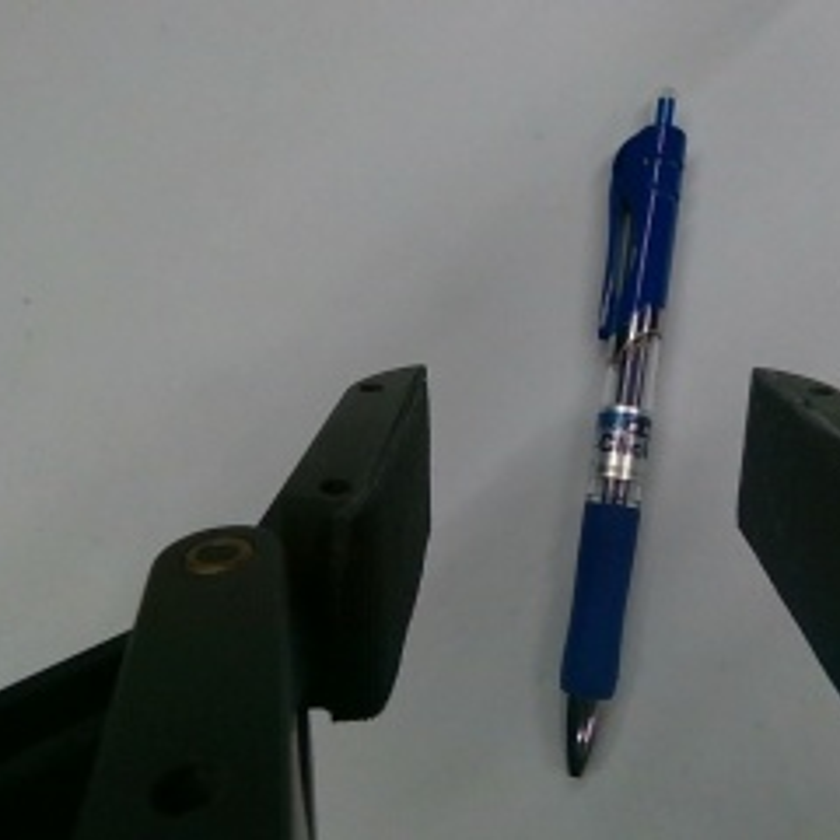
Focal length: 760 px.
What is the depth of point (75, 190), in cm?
18.9
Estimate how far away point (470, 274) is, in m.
0.18
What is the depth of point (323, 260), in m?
0.18
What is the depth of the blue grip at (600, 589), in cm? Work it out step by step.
Physical size: about 3.9 cm
Edge pixels: (585, 698), (613, 504)
Size in pixels = sqrt((613 - 585)^2 + (698 - 504)^2) = 196 px
Distance = focal length * physical size / size in pixels = 760 * 3.9 / 196 = 15.1 cm
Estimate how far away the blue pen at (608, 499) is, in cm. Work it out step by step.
Physical size: about 13.9 cm
Edge pixels: (576, 775), (652, 129)
Size in pixels = sqrt((652 - 576)^2 + (775 - 129)^2) = 650 px
Distance = focal length * physical size / size in pixels = 760 * 13.9 / 650 = 16.3 cm
